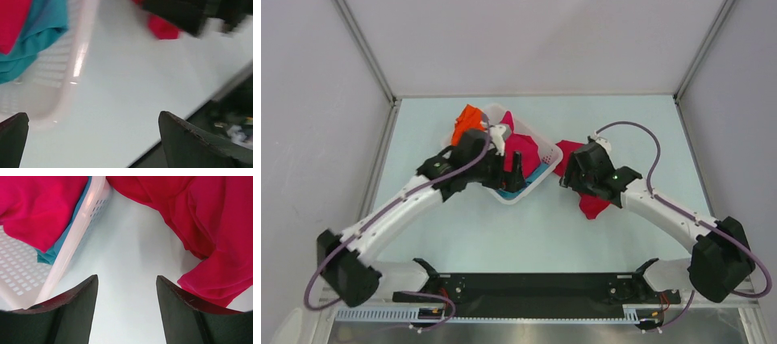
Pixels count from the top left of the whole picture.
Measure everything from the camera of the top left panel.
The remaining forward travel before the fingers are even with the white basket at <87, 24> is 14.4 cm.
